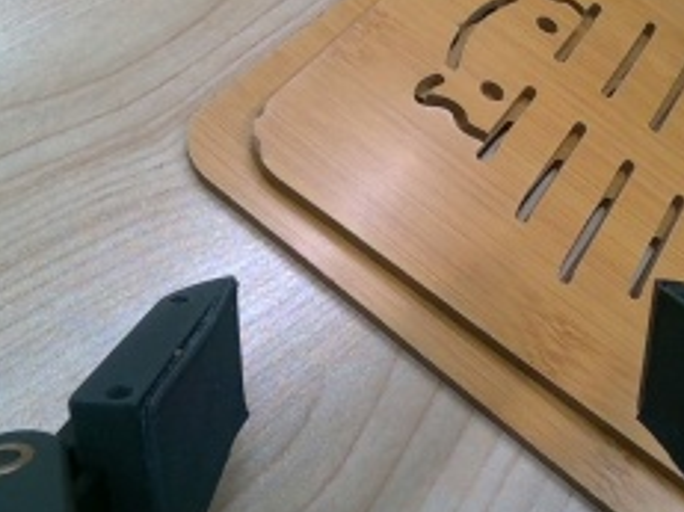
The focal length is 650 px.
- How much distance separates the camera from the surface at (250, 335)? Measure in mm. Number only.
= 125
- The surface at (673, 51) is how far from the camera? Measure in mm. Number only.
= 173
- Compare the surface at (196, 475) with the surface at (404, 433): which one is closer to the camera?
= surface at (196, 475)
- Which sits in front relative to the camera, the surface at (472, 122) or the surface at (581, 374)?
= surface at (581, 374)
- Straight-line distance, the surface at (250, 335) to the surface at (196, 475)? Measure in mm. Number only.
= 47
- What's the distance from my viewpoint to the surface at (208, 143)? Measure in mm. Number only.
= 138
